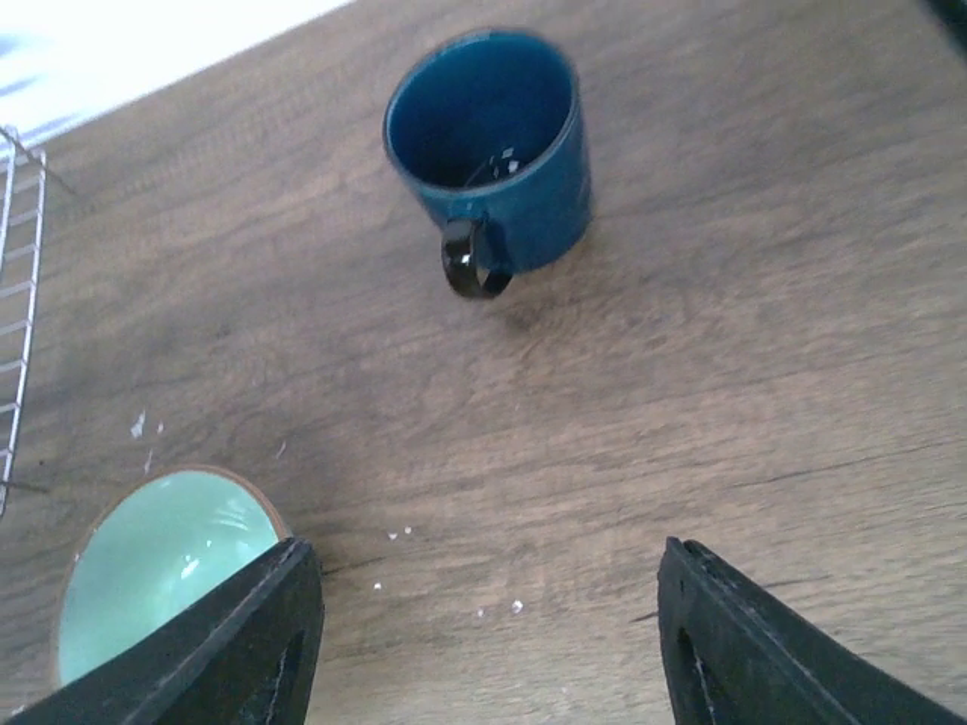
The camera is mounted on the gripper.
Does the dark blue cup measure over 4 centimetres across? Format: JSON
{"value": true}
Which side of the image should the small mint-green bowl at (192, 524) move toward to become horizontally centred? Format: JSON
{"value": "right"}
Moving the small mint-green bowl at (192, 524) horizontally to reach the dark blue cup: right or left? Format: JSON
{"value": "right"}
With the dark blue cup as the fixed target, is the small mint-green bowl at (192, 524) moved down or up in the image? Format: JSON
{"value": "up"}
